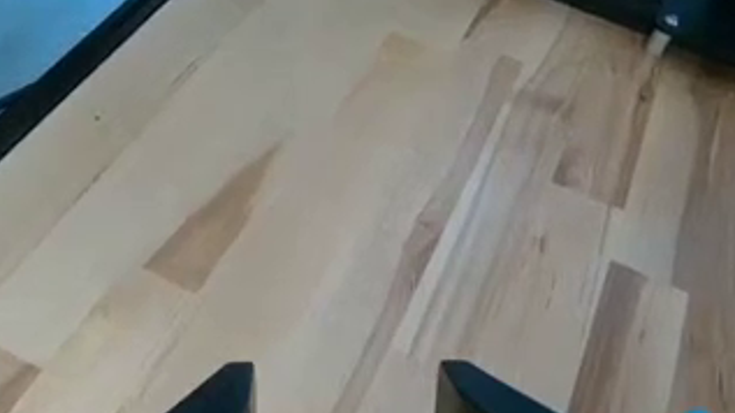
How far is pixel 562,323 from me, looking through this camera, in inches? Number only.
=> 15.5
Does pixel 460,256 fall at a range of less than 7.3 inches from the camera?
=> No.
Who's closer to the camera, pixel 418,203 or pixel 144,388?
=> pixel 144,388
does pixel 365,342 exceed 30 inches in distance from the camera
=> No.
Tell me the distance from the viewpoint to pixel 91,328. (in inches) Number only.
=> 13.2
